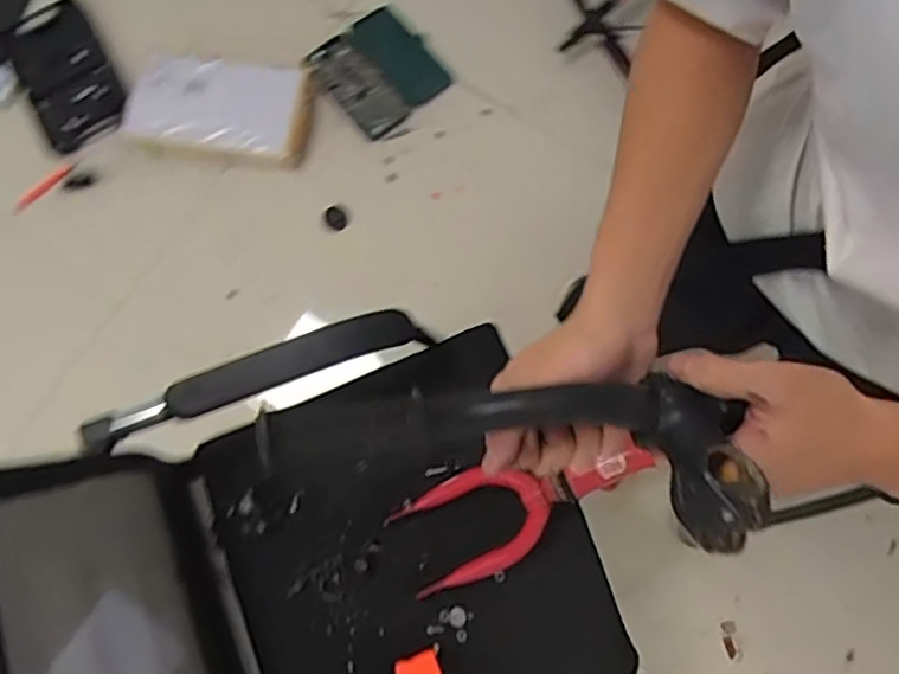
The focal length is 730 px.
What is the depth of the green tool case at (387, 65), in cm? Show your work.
Opposite edges: (335, 102), (421, 36)
Actual size: about 23.8 cm
Size in the image = sqrt((421 - 335)^2 + (102 - 36)^2) = 108 px
Depth = focal length * actual size / size in the image = 730 * 23.8 / 108 = 160.9 cm
